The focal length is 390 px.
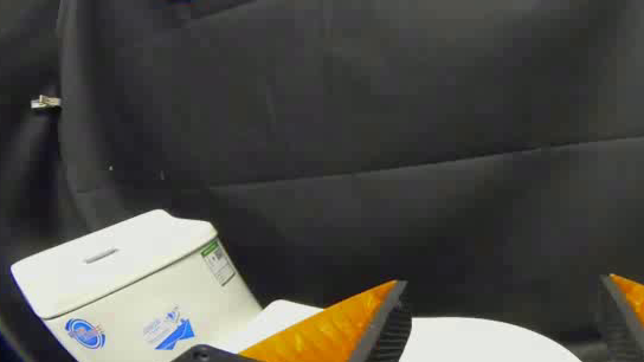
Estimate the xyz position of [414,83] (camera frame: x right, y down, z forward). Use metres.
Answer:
(0.142, -0.177, 0.584)

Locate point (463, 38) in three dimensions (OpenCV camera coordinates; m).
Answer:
(0.206, -0.254, 0.532)

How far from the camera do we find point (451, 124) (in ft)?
1.89

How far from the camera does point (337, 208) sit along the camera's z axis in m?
0.70

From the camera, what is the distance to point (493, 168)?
0.57 m

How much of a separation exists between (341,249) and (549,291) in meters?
0.39

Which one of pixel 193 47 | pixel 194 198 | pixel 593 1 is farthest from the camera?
pixel 194 198

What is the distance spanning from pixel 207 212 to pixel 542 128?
0.70m

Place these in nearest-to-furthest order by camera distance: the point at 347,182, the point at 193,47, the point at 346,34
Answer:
the point at 346,34 → the point at 347,182 → the point at 193,47

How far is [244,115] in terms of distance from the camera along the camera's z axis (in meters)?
0.73

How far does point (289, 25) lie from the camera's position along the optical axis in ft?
2.14

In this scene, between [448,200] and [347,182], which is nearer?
[448,200]

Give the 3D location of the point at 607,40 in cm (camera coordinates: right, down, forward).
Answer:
(41.8, -24.7, 43.1)

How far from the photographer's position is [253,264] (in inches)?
32.57

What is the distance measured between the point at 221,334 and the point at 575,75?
0.68 metres

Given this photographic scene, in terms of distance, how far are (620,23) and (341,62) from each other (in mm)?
468

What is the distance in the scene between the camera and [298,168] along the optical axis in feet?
2.33

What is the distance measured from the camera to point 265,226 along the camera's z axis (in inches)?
30.69

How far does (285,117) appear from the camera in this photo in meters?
0.70

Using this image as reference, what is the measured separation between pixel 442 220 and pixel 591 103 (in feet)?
1.09

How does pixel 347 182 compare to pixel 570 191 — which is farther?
pixel 347 182

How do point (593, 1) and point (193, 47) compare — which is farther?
point (193, 47)

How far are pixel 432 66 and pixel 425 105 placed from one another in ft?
0.24
